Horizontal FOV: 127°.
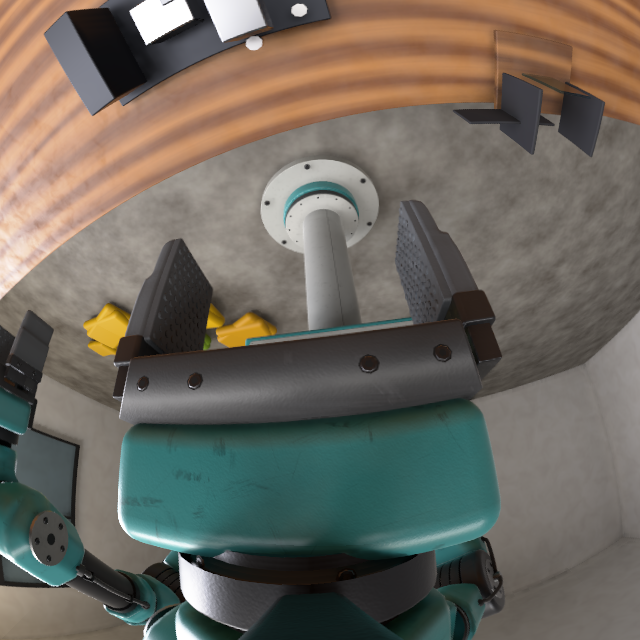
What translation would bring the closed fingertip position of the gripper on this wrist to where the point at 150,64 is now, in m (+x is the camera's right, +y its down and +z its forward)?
(-0.176, -0.251, 0.062)

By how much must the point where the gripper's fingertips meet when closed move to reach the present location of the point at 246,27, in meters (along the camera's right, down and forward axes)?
(-0.046, -0.199, 0.011)

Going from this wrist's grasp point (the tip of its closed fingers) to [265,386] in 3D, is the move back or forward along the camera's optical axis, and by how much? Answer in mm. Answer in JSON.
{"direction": "back", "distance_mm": 62}

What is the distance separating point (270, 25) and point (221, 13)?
52 mm

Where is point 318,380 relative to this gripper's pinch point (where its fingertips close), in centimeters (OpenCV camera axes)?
(1.2, 4.6, -6.3)

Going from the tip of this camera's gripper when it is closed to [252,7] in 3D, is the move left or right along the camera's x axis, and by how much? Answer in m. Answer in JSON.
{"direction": "left", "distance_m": 0.040}

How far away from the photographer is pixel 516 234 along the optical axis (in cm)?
143.2

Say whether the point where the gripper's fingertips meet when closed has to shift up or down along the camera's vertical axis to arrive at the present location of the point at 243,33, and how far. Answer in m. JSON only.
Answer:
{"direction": "up", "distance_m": 0.196}

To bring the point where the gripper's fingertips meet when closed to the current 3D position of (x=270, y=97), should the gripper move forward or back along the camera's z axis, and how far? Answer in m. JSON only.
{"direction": "forward", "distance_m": 0.141}

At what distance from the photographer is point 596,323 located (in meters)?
2.668

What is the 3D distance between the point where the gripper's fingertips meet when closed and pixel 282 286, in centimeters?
162.5

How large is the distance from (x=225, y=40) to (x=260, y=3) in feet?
0.147

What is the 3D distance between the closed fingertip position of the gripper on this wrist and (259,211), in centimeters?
125.6

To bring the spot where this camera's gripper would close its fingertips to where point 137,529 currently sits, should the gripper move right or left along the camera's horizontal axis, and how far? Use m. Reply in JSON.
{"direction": "left", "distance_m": 0.032}

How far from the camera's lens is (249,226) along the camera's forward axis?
1326 millimetres

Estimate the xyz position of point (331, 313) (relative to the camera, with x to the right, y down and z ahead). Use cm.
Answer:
(3.3, -1.9, 83.7)

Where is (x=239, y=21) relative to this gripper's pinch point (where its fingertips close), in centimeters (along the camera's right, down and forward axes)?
(-5.2, -20.3, 0.5)

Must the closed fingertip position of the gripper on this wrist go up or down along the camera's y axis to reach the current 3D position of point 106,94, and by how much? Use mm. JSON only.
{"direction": "up", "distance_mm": 176}

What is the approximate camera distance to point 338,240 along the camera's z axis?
1.029m

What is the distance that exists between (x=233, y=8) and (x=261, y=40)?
0.177 ft
